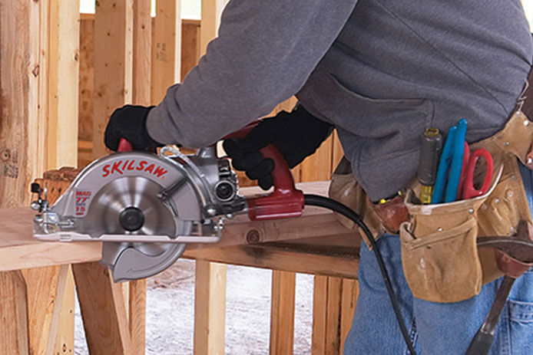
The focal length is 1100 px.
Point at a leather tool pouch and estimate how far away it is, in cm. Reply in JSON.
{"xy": [353, 200], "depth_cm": 200.2}
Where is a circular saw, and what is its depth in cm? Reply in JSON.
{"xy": [156, 206], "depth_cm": 180.8}
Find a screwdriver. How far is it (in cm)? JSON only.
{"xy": [428, 162], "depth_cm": 168.5}
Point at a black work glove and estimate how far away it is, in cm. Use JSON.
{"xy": [283, 137], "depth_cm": 200.3}
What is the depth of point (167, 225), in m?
1.814
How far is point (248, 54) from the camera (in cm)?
161.2
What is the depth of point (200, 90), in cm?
167.3
